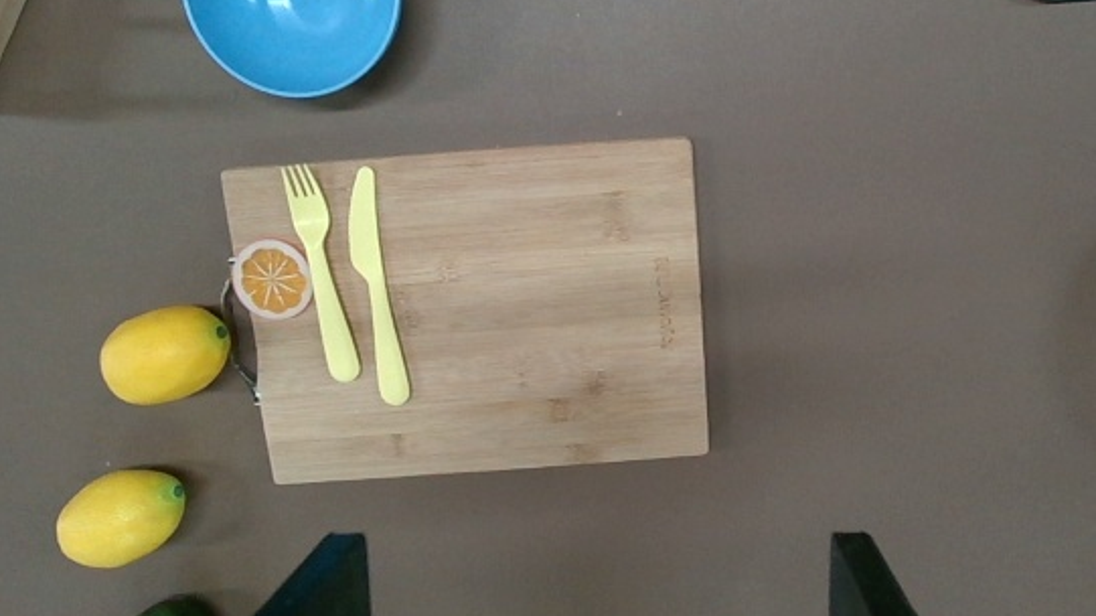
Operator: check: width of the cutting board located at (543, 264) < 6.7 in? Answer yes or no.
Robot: no
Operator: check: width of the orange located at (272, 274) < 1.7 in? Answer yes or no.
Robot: no
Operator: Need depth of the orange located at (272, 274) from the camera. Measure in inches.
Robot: It's about 21.8 in away.
